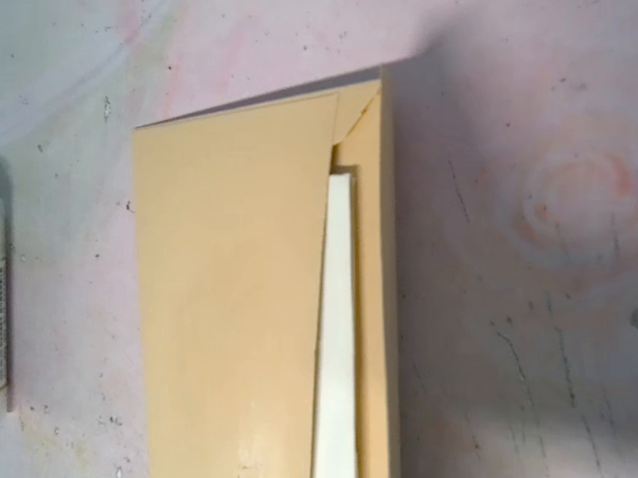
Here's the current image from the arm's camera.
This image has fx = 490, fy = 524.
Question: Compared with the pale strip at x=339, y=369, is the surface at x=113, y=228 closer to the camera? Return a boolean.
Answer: False

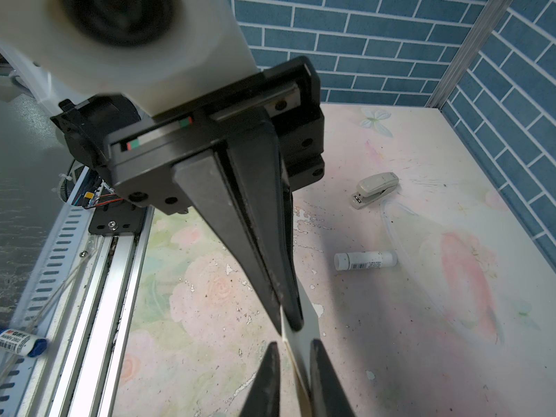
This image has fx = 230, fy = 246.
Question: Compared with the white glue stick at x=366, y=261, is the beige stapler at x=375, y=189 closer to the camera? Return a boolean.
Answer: False

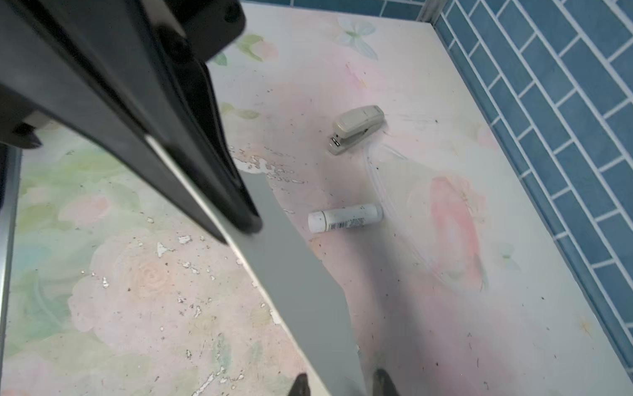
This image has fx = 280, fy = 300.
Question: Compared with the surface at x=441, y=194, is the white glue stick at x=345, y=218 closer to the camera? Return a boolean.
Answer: True

